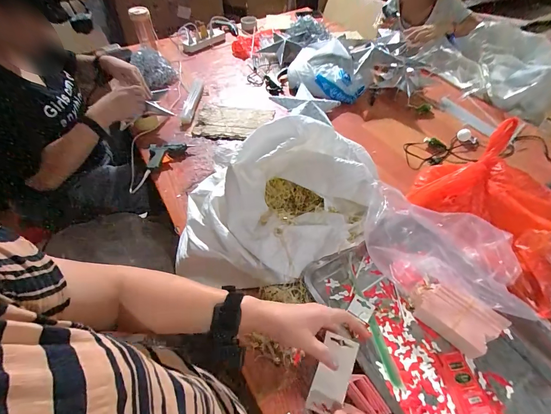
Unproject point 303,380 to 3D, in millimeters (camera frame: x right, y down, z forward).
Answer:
(51, 310, 509)

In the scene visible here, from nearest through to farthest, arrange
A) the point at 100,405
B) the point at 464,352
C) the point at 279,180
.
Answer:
the point at 100,405
the point at 464,352
the point at 279,180

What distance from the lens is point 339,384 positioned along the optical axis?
14.93 inches

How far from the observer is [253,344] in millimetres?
540

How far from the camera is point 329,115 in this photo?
3.339 ft

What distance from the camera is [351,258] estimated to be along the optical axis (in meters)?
0.649

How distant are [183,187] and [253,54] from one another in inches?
33.10

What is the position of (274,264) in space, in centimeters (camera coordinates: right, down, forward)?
(-0.2, 12.0, 59.2)

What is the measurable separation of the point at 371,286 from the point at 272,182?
33.6 cm

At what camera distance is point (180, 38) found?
1.430m

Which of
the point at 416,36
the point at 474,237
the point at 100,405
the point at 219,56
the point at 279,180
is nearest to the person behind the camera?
the point at 100,405

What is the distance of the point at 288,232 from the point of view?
579 millimetres

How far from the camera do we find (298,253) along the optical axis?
1.932ft

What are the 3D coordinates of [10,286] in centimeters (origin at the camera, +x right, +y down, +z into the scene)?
(-18.5, 5.5, 19.8)

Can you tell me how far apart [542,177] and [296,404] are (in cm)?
91.0

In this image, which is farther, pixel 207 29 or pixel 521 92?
pixel 207 29

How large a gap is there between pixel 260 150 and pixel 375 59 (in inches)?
29.31

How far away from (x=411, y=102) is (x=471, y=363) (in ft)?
2.715

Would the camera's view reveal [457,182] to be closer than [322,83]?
Yes

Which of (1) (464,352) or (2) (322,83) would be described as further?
(2) (322,83)

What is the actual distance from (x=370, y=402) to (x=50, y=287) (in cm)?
47.7

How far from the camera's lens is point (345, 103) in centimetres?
102.8

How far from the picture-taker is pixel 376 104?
40.96 inches
